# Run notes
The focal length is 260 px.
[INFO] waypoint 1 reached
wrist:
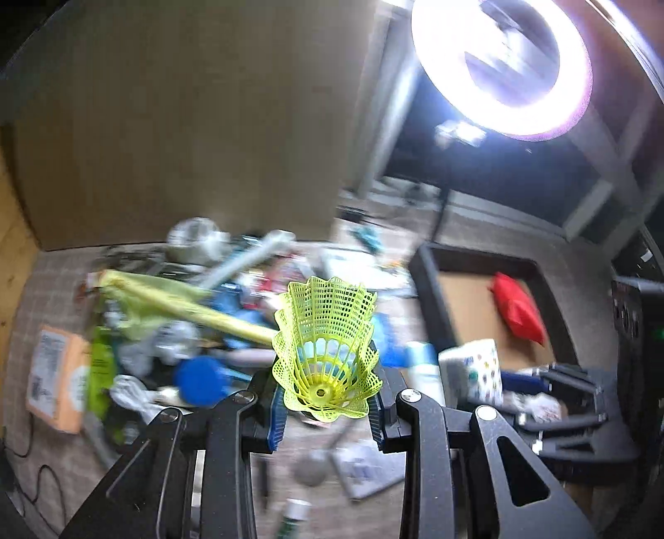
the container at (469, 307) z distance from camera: 0.344 metres
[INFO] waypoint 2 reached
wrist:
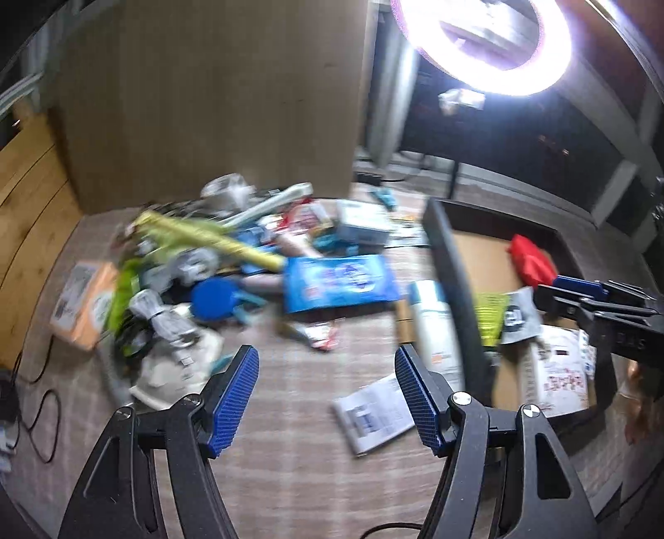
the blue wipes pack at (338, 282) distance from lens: 0.266 metres
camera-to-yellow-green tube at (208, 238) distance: 0.263 metres
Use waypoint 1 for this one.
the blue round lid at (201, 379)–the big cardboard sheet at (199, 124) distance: 0.260 metres
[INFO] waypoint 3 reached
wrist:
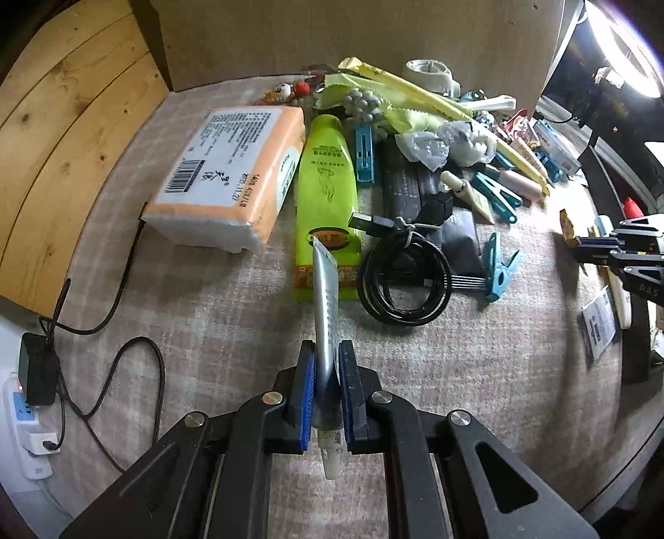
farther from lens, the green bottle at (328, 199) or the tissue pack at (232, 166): the green bottle
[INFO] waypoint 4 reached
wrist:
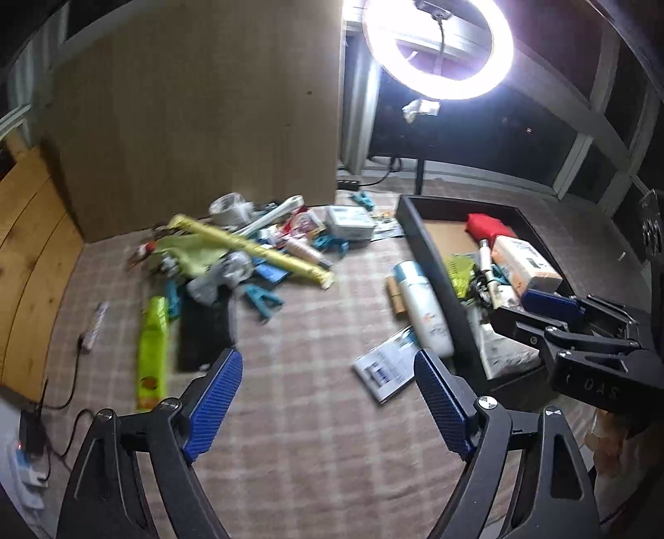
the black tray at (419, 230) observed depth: 0.366 metres
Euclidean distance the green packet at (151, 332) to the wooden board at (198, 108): 0.335 metres
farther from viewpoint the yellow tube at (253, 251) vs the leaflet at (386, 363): the yellow tube
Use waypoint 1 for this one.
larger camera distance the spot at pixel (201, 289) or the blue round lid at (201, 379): the spot at pixel (201, 289)
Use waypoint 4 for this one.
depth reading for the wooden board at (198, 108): 0.290 metres
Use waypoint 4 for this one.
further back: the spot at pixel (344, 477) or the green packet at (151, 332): the green packet at (151, 332)
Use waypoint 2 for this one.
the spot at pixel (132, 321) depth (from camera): 0.211 metres
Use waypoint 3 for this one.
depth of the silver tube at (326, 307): 0.118 metres
